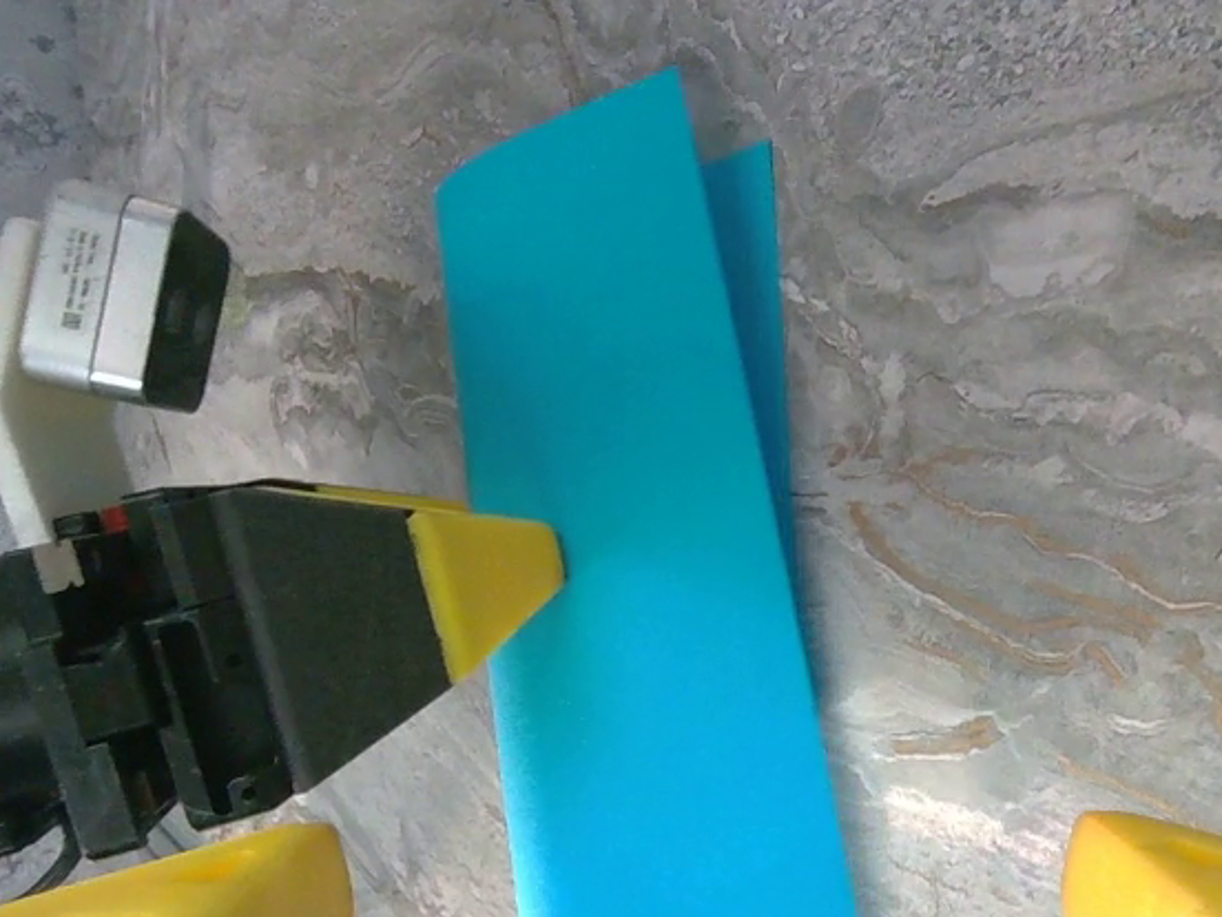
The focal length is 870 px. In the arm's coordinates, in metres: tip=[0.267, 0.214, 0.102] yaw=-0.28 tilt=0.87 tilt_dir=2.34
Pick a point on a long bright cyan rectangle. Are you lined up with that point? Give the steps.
Long bright cyan rectangle: pixel (640, 599)
Spot straight below the gripper: (1052, 706)
Gap right in the picture ≈ -0.089 m
Gap up in the picture ≈ 0.015 m
Picture right, in the arm's axes = (cos(yaw), sin(yaw)) = (cos(-0.28), sin(-0.28)) = (0.961, -0.276)
Picture up, in the arm's axes = (-sin(yaw), cos(yaw)) = (0.276, 0.961)
Move = gap right · picture right + gap up · picture up = -0.089 · (0.961, -0.276) + 0.015 · (0.276, 0.961) = (-0.081, 0.039) m
New position = tip + move = (0.267, 0.214) + (-0.081, 0.039) = (0.186, 0.253) m
Distance to move = √((-0.081)² + 0.039²) = 0.090 m
Lined up (within 0.02 m)? 0.090 ≥ 0.02, so no
